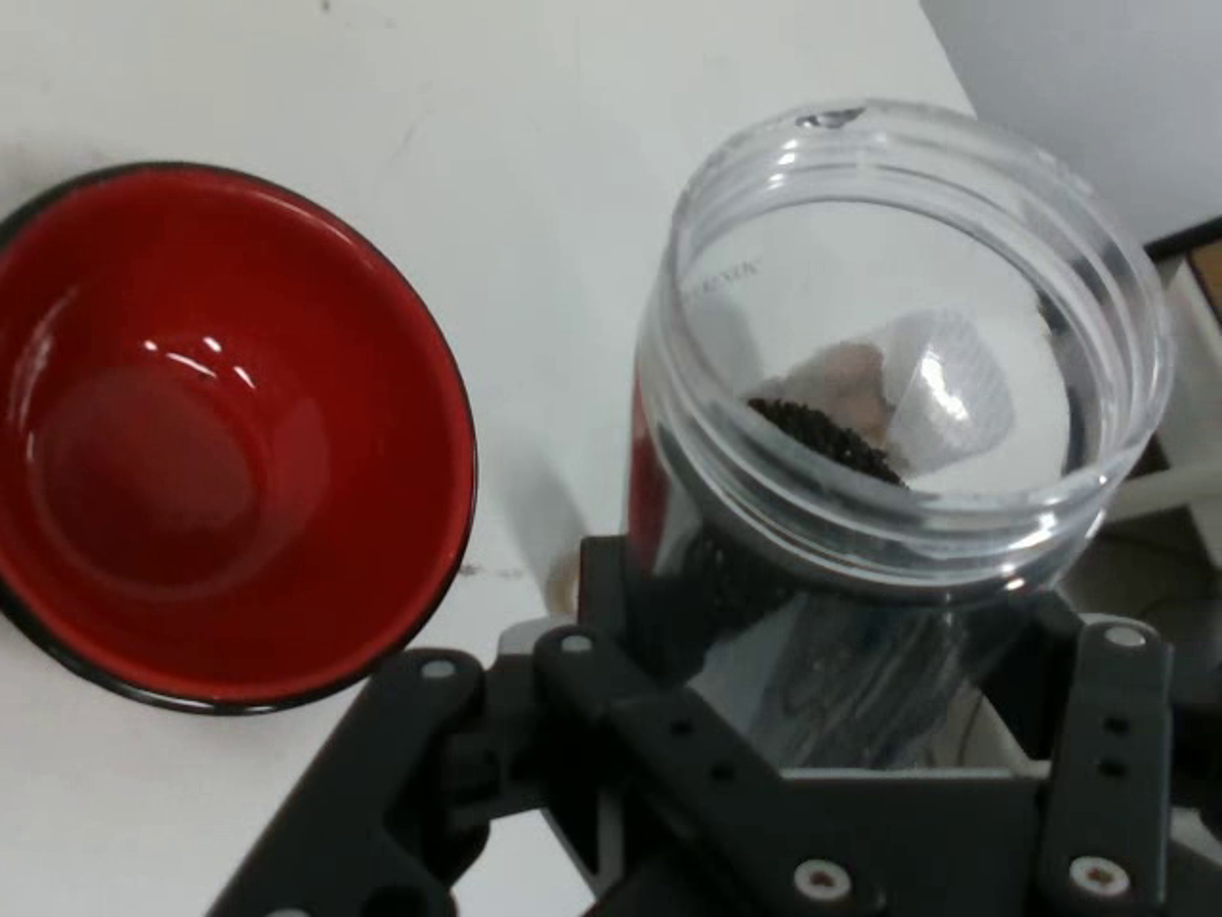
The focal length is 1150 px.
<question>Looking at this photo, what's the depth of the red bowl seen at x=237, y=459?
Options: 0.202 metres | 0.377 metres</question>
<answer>0.377 metres</answer>
